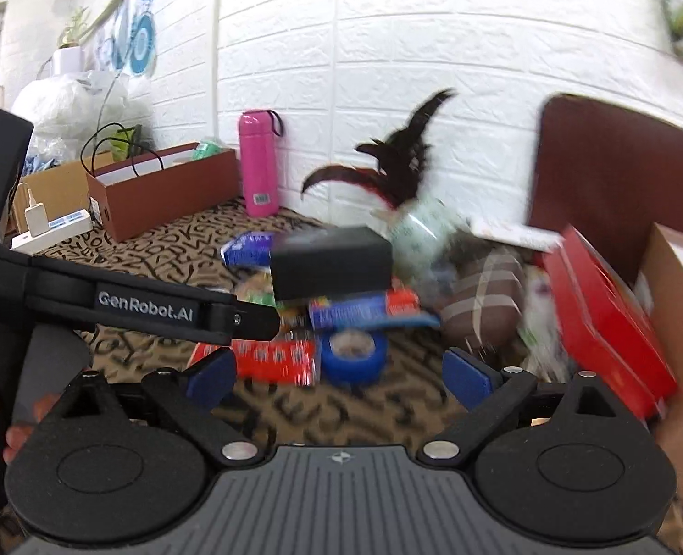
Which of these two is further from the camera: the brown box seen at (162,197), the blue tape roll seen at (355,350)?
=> the brown box
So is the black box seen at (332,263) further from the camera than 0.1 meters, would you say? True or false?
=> true
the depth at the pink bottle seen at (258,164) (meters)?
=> 0.583 meters
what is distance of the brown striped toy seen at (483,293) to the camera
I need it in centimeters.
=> 24.1 centimeters
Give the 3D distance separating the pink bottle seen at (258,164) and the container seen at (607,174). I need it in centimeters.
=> 54.2 centimeters
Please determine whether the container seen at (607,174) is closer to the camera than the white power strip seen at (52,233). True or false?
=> true
